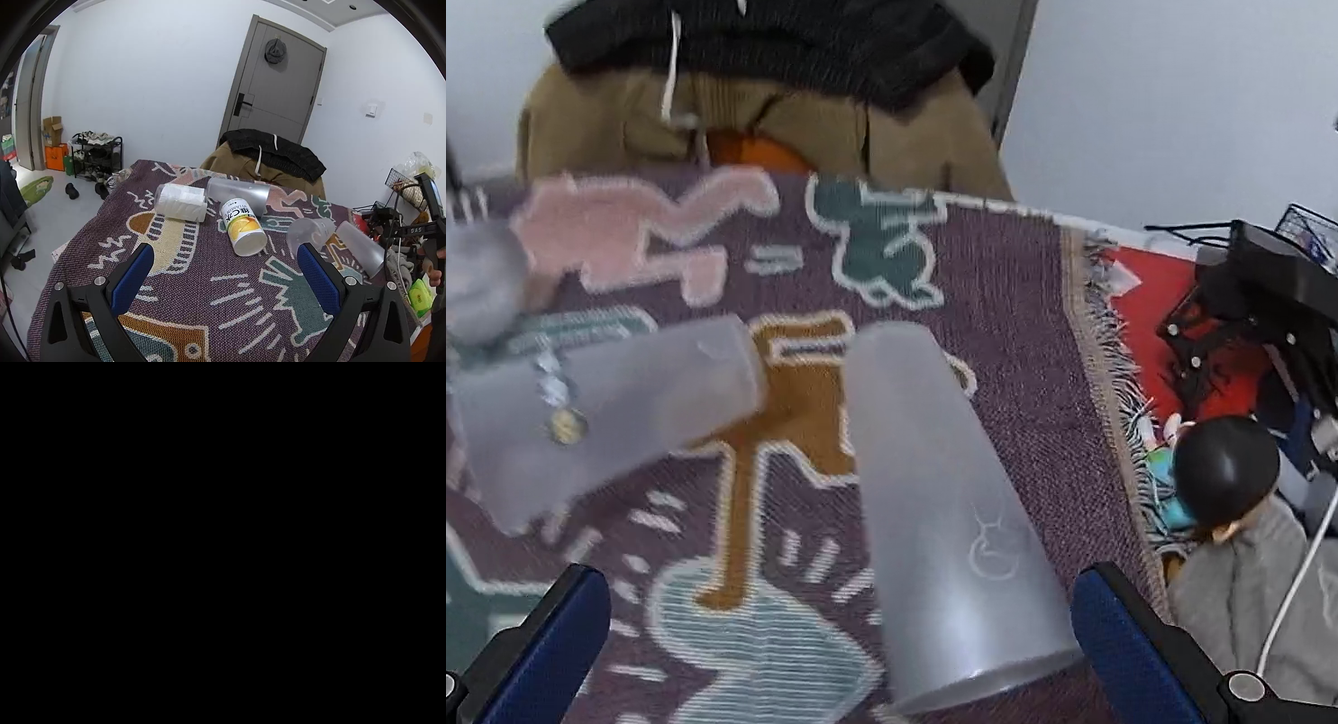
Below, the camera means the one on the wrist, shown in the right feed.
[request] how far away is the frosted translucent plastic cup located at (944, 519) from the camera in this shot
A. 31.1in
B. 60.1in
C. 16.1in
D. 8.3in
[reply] D. 8.3in
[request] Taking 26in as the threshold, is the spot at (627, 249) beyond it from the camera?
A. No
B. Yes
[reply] A. No
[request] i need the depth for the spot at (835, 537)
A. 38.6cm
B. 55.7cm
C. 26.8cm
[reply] C. 26.8cm
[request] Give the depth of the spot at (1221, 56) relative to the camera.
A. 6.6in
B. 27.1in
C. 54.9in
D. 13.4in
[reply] B. 27.1in
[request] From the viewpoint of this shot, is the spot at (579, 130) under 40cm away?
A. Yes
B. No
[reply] B. No
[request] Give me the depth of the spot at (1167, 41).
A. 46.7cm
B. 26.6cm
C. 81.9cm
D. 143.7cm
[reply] C. 81.9cm
